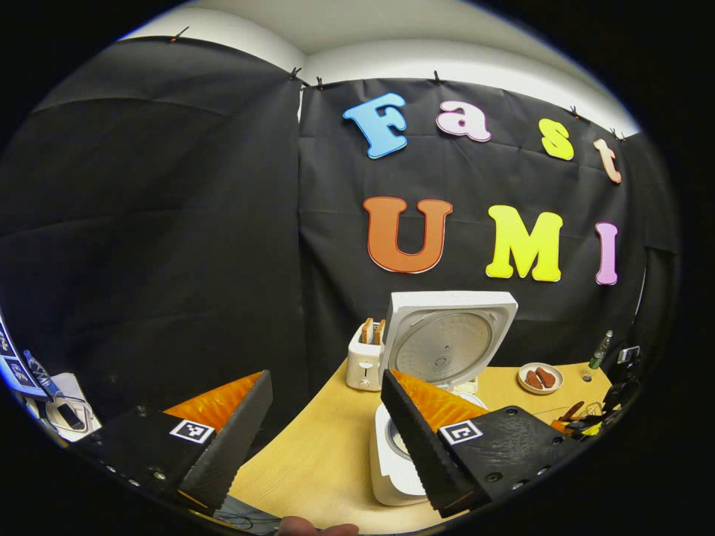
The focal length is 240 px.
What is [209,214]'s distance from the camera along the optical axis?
56.2 cm

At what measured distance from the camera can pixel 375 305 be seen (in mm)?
869

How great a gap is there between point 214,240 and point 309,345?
2.066 ft

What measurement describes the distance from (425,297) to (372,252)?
54.2 centimetres

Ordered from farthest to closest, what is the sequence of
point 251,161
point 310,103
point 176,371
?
point 310,103, point 251,161, point 176,371

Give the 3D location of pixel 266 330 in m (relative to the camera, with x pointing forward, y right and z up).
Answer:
(0.769, -0.319, -0.254)

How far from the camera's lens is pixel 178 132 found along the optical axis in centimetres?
40.1

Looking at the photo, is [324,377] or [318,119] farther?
[324,377]

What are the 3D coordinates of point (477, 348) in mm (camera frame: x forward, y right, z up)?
(365, 217, -160)

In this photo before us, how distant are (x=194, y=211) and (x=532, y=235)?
3.621 feet

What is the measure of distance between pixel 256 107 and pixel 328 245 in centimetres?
66.2

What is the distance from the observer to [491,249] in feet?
2.472

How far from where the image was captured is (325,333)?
0.940m

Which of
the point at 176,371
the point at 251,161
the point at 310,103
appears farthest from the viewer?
the point at 310,103

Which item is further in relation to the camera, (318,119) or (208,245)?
(318,119)

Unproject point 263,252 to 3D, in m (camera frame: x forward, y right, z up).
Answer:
(0.740, -0.310, 0.058)

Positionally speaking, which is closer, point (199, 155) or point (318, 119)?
point (199, 155)

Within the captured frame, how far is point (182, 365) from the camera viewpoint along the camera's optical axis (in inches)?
19.76

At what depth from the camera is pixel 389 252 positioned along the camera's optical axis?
845 mm

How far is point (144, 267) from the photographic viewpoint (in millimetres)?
415

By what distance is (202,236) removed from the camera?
55.5 centimetres

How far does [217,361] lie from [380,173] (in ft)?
3.065

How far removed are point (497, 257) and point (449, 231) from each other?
21.2cm
